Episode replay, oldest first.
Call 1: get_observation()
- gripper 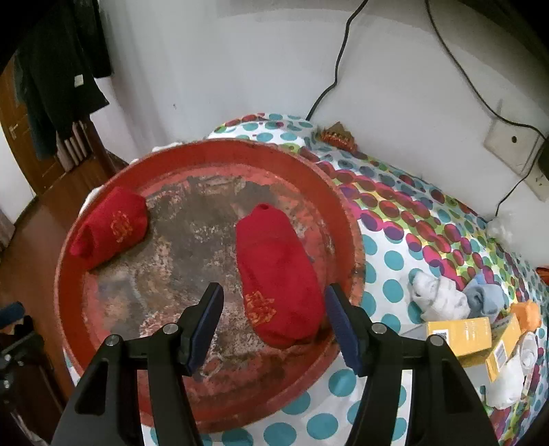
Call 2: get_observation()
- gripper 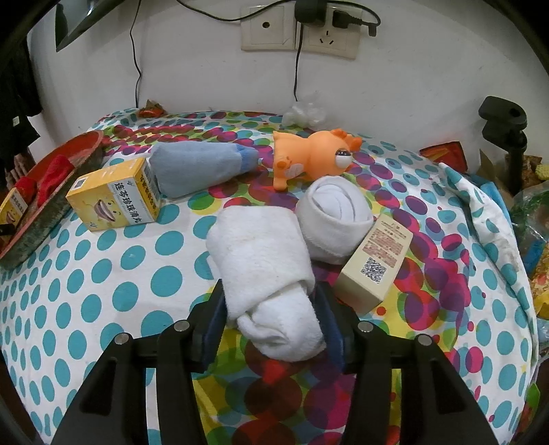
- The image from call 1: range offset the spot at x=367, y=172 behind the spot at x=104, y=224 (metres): 0.115
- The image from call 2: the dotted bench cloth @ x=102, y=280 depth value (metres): 0.124
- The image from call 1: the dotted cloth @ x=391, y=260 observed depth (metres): 0.194
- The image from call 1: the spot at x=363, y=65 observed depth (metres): 0.214
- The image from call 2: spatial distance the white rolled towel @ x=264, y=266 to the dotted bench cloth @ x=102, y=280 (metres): 0.138
